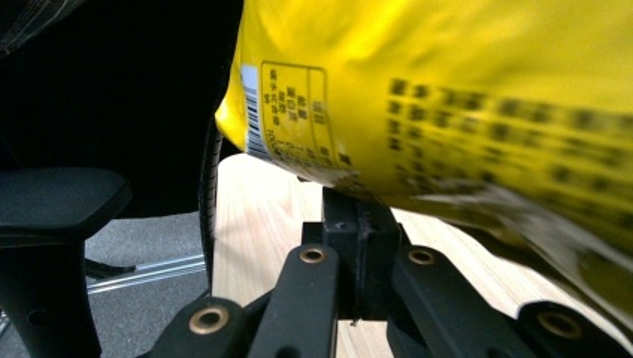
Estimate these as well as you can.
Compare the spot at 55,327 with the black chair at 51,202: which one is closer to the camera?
the black chair at 51,202
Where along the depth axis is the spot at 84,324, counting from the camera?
35.2 cm
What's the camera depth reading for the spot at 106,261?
121.1 cm
